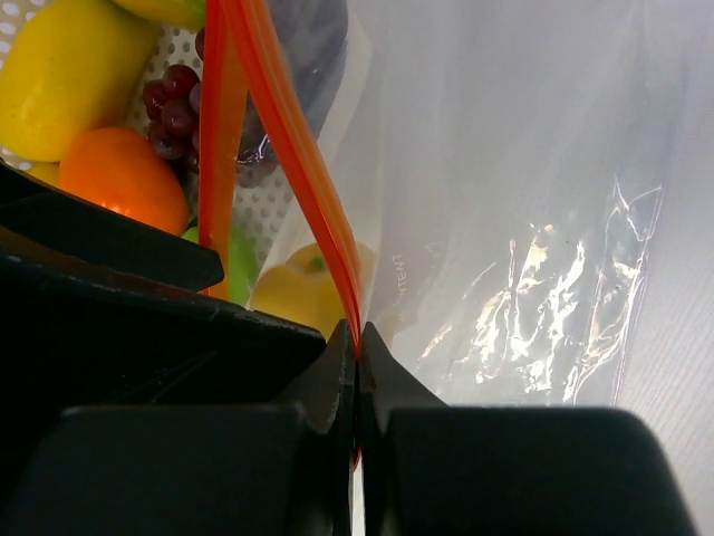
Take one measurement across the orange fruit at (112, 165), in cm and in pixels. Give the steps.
Real span ≈ 7.5 cm
Edges: (69, 149), (183, 194)
Apparent span = √((183 − 69)² + (194 − 149)²) = 123 px
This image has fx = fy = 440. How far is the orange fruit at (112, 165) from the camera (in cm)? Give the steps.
Depth = focal length × real span / apparent span = 440 × 7.5 / 123 = 26.8 cm
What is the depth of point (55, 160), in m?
0.287
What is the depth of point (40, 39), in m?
0.249
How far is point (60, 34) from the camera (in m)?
0.249
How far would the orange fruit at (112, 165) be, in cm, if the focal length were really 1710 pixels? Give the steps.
Depth = focal length × real span / apparent span = 1710 × 7.5 / 123 = 104.3 cm
